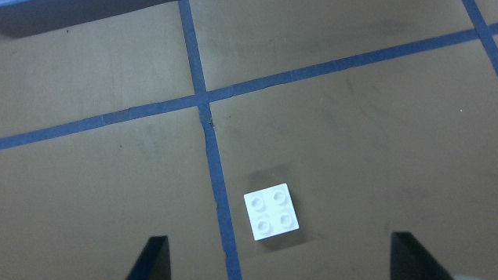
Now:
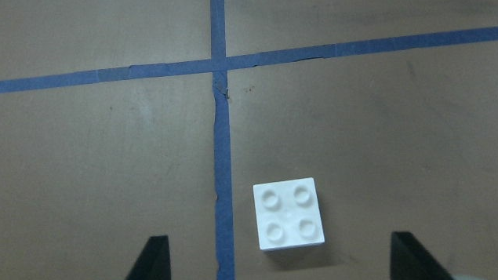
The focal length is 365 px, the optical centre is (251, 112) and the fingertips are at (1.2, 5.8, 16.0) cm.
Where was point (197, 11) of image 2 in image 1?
[176, 53]
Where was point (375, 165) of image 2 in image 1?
[329, 164]
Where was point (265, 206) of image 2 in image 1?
[255, 209]
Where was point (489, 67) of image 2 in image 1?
[407, 77]
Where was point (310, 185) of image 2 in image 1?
[284, 189]
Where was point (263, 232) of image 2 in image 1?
[255, 228]
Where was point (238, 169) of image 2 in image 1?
[230, 181]
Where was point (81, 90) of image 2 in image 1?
[92, 134]
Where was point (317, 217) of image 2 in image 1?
[292, 211]
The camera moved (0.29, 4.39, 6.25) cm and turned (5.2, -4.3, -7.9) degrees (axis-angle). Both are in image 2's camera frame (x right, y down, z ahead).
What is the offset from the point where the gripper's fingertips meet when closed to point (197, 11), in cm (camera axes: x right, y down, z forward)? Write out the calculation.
In image 1: (176, 53)
Lens distortion: small
With the camera's turn undone = (176, 53) rotated by (-5.2, 4.3, 7.9) degrees = (211, 79)
Parallax in y = 79 - 11 = 68 px
Pixels from centre = 79 - 112 = -33 px
Depth = (focal length * move down - pixels from centre * move ahead) / parallax = (365 * 4.39 - (-33) * 6.25) / 68 = (1602.35 - (-206.25)) / 68 = 1808.6 / 68 = 26.6 cm
Right of the camera = (x - centre x) * depth / focal length = (197 - 251) * 26.6 / 365 = -3.9 cm
Down from the camera = (y - centre y) * depth / focal length = (11 - 112) * 26.6 / 365 = -7.4 cm
From the fingertips = (right, down, depth) - fingertips = (-3.9, -7.4, 26.6) - (1.2, 5.8, 16.0) = (-5.1, -13.2, 10.6) cm
Is that point where the fingertips would close? no
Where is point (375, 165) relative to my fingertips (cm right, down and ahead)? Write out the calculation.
In image 1: (329, 164)
Lens distortion: small
With the camera's turn undone = (329, 164) rotated by (-5.2, 4.3, 7.9) degrees = (349, 212)
Parallax in y = 212 - 165 = 47 px
Pixels from centre = 212 - 112 = 100 px
Depth = (focal length * move down - pixels from centre * move ahead) / parallax = (365 * 4.39 - 100 * 6.25) / 47 = (1602.35 - 625) / 47 = 977.35 / 47 = 20.8 cm
Right of the camera = (x - centre x) * depth / focal length = (375 - 251) * 20.8 / 365 = 7.1 cm
Down from the camera = (y - centre y) * depth / focal length = (165 - 112) * 20.8 / 365 = 3.0 cm
From the fingertips = (right, down, depth) - fingertips = (7.1, 3.0, 20.8) - (1.2, 5.8, 16.0) = (5.9, -2.8, 4.8) cm
Is that point where the fingertips would close? no
